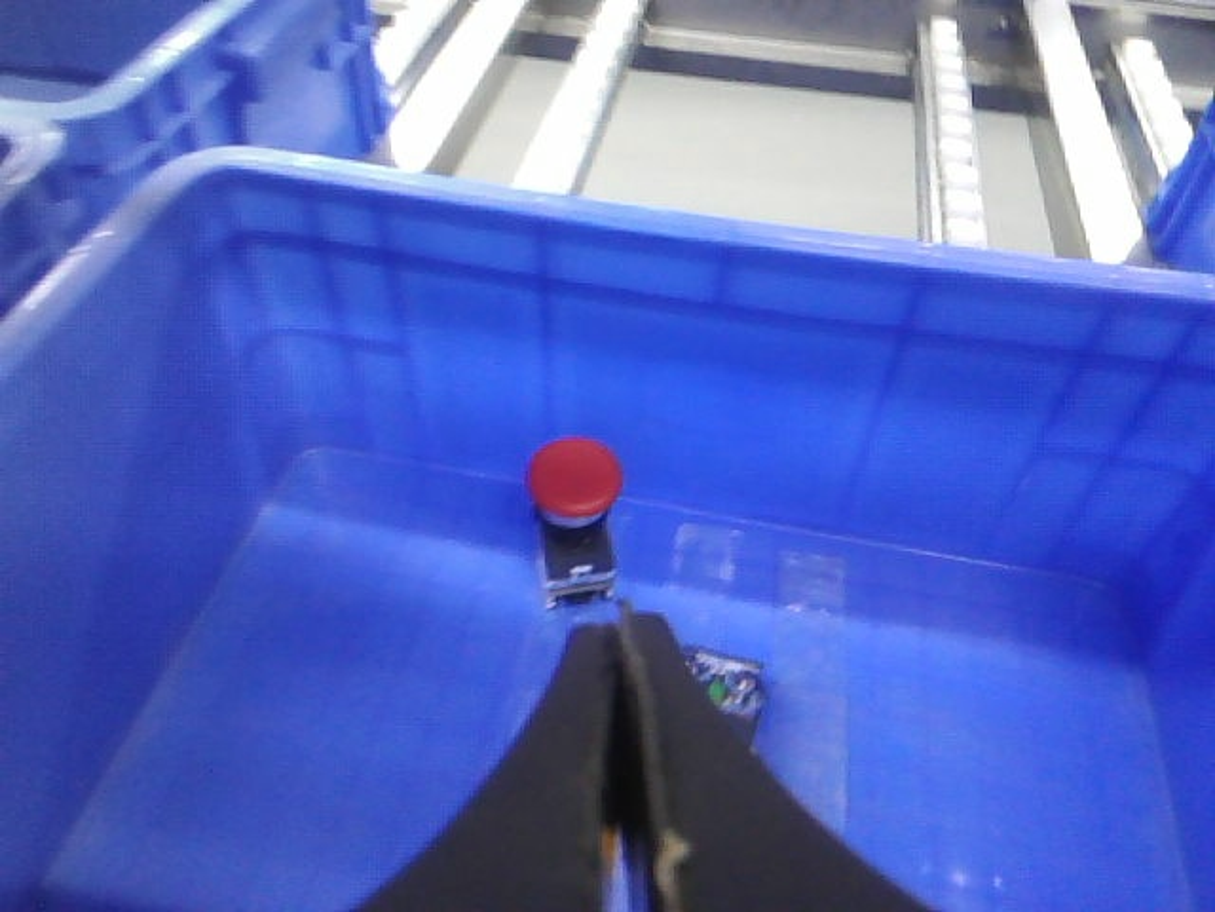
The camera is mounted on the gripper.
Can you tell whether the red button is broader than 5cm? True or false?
false
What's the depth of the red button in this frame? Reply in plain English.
About 34.9cm.
